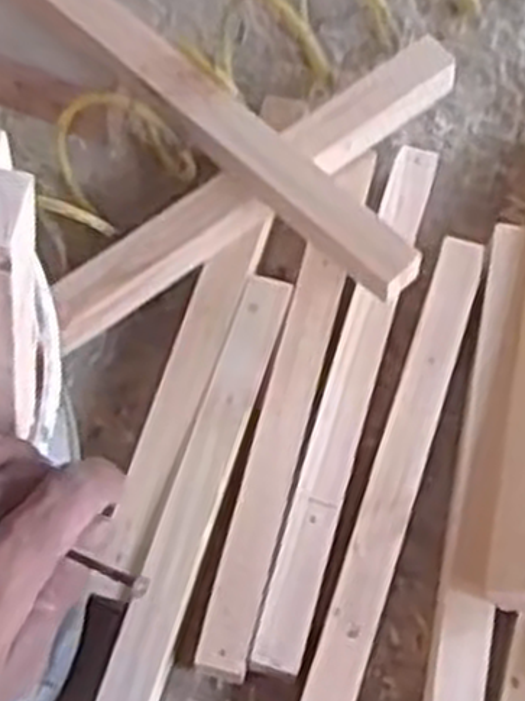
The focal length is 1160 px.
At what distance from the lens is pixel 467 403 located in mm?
871

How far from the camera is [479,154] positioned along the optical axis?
3.299ft

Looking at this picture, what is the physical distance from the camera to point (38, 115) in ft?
3.123

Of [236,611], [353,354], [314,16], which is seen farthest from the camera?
[314,16]

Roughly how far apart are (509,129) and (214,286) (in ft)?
0.990

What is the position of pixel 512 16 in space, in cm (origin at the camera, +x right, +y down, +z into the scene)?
(22.0, -29.0, 107.2)

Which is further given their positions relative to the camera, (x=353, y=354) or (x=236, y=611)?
(x=353, y=354)

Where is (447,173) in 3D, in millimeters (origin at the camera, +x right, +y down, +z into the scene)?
(154, -145, 996)

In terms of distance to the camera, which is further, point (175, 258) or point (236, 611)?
point (175, 258)

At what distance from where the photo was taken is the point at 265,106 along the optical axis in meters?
0.986

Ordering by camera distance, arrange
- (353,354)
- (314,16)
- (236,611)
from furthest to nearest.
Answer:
(314,16), (353,354), (236,611)

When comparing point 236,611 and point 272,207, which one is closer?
point 236,611

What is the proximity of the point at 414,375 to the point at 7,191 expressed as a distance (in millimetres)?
518

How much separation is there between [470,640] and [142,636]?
0.733ft

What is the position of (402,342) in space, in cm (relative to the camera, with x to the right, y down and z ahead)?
(10.6, -0.5, 88.5)

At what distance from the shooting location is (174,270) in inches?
35.40

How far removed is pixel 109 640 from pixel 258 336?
25.3cm

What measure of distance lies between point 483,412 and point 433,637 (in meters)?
0.169

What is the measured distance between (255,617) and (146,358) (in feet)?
0.769

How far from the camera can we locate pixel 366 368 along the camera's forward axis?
874mm

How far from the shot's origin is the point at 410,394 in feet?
2.843

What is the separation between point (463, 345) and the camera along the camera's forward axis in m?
0.883

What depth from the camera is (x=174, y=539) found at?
80.5 cm
